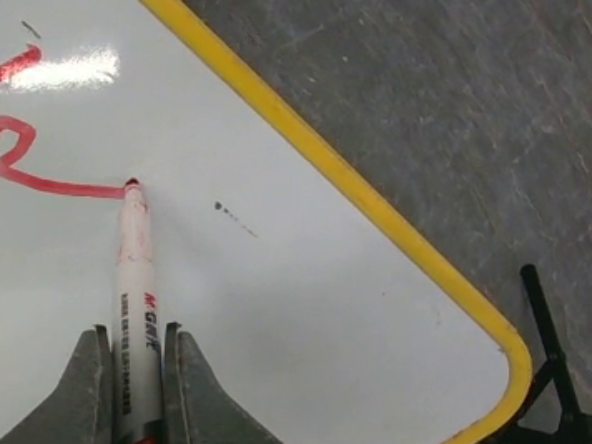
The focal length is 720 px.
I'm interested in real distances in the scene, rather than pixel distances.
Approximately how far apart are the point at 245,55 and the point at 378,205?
233mm

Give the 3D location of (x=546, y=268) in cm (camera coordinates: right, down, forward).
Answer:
(16.2, 3.2, 51.7)

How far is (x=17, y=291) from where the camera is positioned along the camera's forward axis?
0.628 ft

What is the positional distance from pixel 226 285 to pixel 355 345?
0.042 meters

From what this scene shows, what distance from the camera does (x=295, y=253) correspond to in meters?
0.195

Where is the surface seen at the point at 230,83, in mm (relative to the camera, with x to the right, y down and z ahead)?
(-16, -33, 173)

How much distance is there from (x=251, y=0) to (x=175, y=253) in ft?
0.828

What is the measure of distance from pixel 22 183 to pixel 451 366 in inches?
5.18

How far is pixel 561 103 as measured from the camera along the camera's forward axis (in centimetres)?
53.2

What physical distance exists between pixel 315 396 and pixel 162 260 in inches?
2.54

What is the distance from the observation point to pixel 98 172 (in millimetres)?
179

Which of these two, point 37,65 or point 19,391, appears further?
point 19,391

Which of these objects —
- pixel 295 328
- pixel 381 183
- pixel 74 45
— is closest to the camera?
pixel 74 45

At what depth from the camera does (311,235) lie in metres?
0.194

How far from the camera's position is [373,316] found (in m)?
0.207

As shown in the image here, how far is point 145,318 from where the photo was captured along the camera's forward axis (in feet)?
0.453

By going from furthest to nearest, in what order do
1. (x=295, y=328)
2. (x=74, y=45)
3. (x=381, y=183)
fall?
(x=381, y=183) → (x=295, y=328) → (x=74, y=45)

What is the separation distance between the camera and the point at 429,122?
470mm

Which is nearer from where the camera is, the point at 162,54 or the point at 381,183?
the point at 162,54

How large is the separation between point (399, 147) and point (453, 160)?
42 millimetres

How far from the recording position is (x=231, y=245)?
0.631ft

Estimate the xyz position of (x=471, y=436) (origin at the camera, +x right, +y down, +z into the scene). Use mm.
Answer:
(53, 66, 231)

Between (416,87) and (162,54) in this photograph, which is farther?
(416,87)
